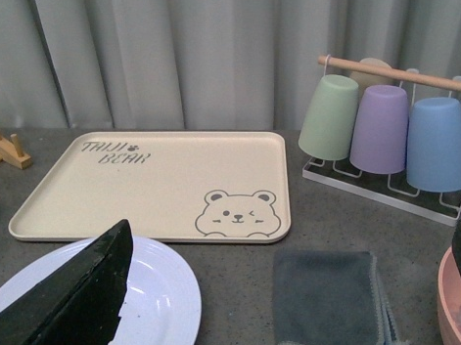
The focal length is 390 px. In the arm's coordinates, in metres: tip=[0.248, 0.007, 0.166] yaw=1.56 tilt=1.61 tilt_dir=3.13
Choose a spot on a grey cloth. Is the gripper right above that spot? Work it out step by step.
Grey cloth: pixel (332, 309)
Spot straight below the gripper: below the picture
Offset right in the picture ≈ 0.065 m
Offset up in the picture ≈ 0.199 m
Picture right, in the arm's axes = (cos(yaw), sin(yaw)) = (cos(1.56), sin(1.56)) = (0.011, 1.000)
Picture up, in the arm's axes = (-sin(yaw), cos(yaw)) = (-1.000, 0.011)
Move = offset right * picture right + offset up * picture up = 0.065 * (0.011, 1.000) + 0.199 * (-1.000, 0.011) = (-0.198, 0.067) m
New position = tip + move = (0.248, 0.007) + (-0.198, 0.067) = (0.050, 0.074) m
Distance to move = sqrt((-0.198)^2 + 0.067^2) = 0.209 m
Lined up (within 0.02 m)? 0.209 >= 0.02, so no
